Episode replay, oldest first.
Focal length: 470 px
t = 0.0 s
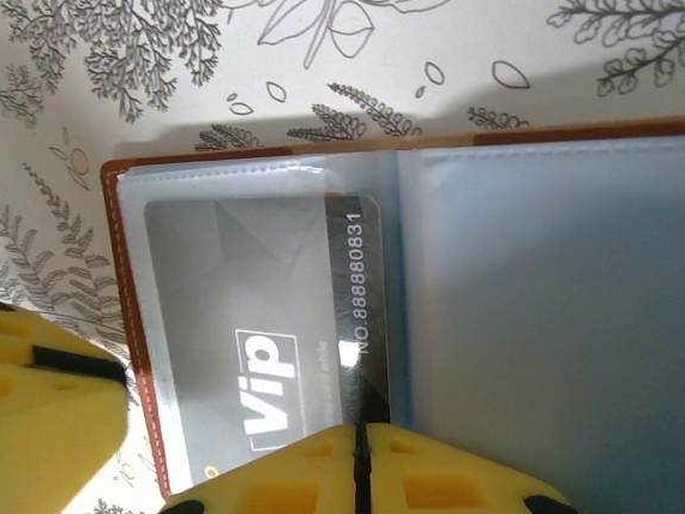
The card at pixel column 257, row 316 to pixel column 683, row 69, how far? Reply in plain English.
That's roughly 8.4 centimeters.
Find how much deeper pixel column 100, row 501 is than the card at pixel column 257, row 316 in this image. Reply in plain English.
Estimated 7.9 centimeters.
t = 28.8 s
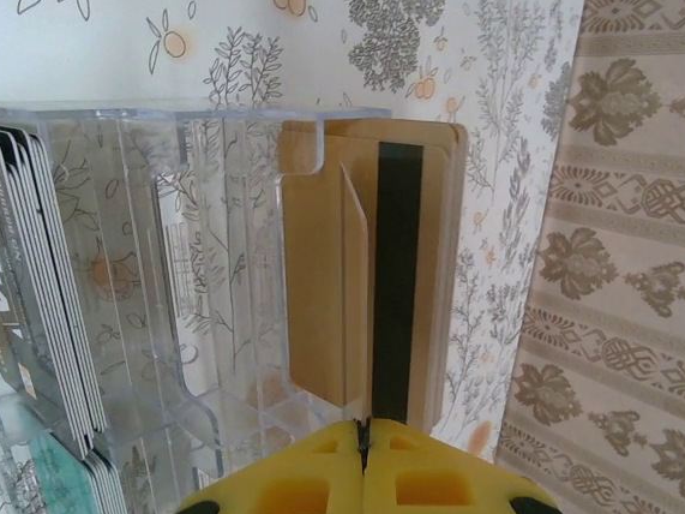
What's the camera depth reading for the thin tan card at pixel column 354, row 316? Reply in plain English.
Its depth is about 13.4 centimeters.
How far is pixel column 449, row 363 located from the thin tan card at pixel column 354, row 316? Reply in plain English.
Looks like 25.8 centimeters.
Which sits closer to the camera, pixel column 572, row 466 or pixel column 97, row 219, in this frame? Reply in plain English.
Pixel column 97, row 219 is nearer.
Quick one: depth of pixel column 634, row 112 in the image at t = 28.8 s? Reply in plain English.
Approximately 37.2 centimeters.
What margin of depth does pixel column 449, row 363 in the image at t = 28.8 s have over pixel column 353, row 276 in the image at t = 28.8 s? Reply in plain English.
That's about 23.9 centimeters.
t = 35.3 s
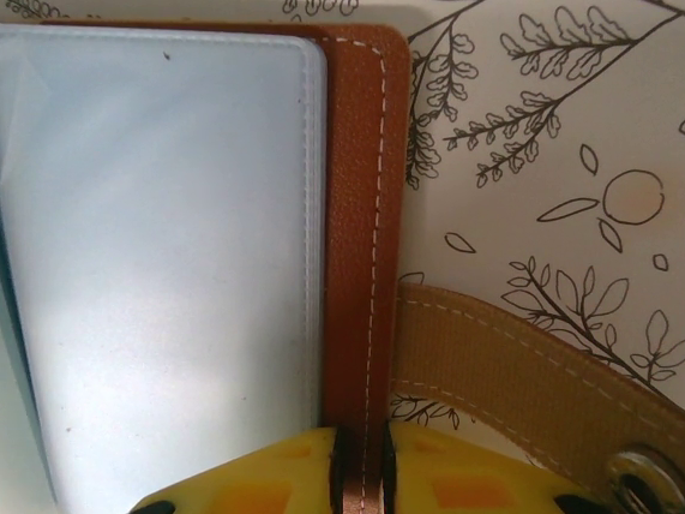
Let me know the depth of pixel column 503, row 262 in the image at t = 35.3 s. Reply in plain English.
7.9 centimeters.
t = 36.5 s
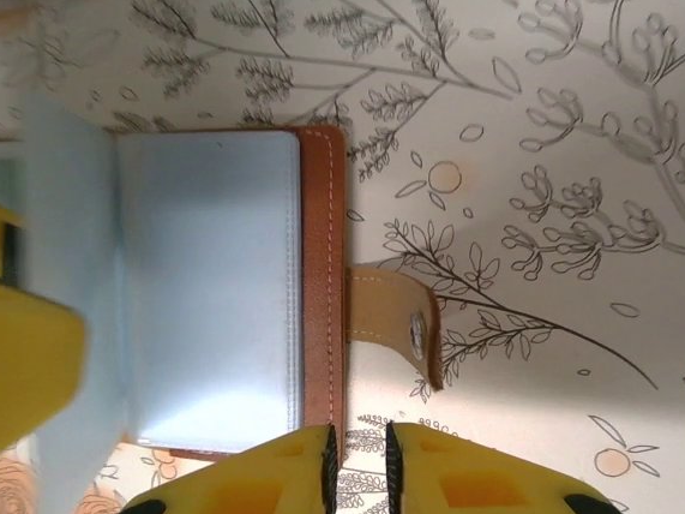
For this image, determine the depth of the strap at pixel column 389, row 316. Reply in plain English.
13.5 centimeters, roughly.
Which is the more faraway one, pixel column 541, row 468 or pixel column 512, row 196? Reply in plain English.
I think pixel column 512, row 196.
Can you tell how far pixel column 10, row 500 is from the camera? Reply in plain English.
The depth is 18.2 centimeters.
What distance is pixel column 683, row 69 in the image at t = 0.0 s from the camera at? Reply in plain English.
Close to 6.7 centimeters.
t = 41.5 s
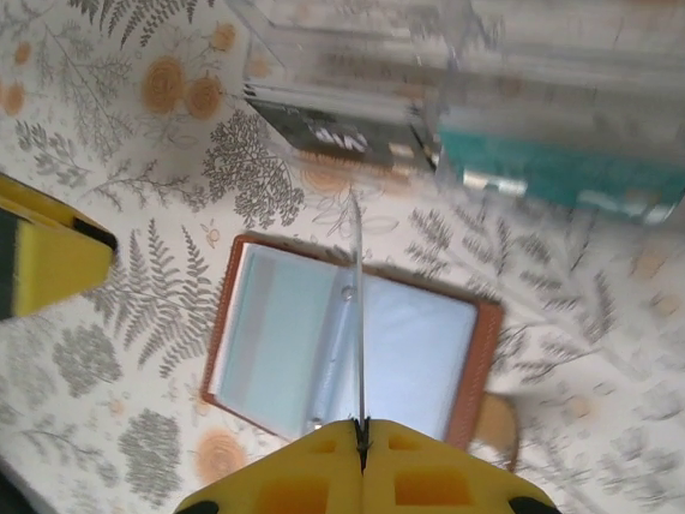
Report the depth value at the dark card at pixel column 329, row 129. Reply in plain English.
It's roughly 22.0 centimeters from the lens.
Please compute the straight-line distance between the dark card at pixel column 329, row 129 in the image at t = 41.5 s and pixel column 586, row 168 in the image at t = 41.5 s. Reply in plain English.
approx 11.2 centimeters
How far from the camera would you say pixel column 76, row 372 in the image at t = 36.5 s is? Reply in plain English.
The camera is 7.7 centimeters from pixel column 76, row 372 in the image at t = 36.5 s.
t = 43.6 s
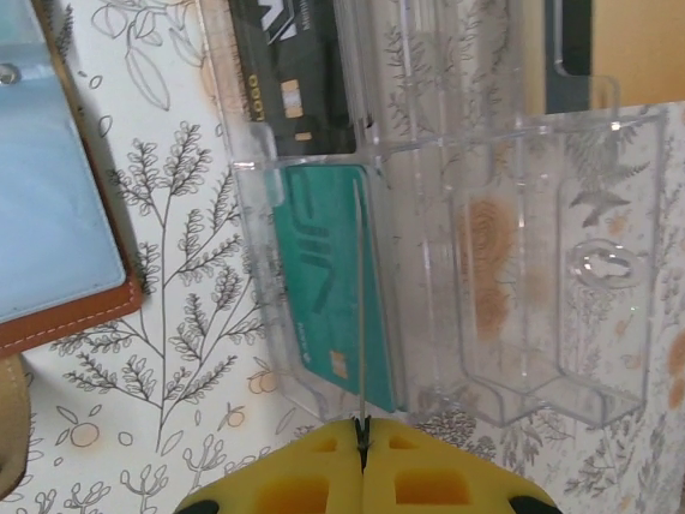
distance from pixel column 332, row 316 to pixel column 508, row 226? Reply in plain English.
Around 12.8 centimeters, point to point.
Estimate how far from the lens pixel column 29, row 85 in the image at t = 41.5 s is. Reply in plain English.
Roughly 39.8 centimeters.
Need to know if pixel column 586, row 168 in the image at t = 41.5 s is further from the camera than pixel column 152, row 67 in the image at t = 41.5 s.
no
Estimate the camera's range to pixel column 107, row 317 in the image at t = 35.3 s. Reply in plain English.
Looks like 8.2 centimeters.
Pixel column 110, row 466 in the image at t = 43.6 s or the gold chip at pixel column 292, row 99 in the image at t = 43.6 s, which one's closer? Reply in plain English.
The nearer one is the gold chip at pixel column 292, row 99 in the image at t = 43.6 s.
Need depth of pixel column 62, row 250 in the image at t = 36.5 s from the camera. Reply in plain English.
12.0 centimeters.
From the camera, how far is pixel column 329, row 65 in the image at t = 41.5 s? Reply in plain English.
About 26.5 centimeters from the camera.
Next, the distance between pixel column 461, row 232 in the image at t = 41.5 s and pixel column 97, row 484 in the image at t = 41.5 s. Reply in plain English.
Looks like 30.7 centimeters.
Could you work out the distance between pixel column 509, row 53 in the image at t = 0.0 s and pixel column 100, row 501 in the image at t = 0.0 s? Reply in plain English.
Roughly 20.1 centimeters.
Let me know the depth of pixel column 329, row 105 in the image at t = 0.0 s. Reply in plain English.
9.5 centimeters, roughly.
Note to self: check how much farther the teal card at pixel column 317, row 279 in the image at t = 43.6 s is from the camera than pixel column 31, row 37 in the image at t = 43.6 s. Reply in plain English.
Roughly 4.0 centimeters.
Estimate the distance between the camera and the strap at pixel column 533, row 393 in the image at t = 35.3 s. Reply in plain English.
7.6 centimeters, roughly.
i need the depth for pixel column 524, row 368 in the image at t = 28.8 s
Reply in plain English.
About 48.4 centimeters.
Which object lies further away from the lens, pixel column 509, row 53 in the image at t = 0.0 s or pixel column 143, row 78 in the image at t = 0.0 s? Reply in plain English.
I think pixel column 143, row 78 in the image at t = 0.0 s.
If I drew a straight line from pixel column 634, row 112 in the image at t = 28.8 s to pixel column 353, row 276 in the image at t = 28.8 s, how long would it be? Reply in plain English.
Around 35.9 centimeters, point to point.
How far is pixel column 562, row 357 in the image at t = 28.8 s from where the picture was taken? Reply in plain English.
I'd estimate 45.1 centimeters.
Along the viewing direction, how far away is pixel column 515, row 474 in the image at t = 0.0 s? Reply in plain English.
The camera is 6.7 centimeters from pixel column 515, row 474 in the image at t = 0.0 s.
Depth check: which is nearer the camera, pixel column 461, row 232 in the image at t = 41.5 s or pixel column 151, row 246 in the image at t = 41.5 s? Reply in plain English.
The nearer one is pixel column 461, row 232 in the image at t = 41.5 s.
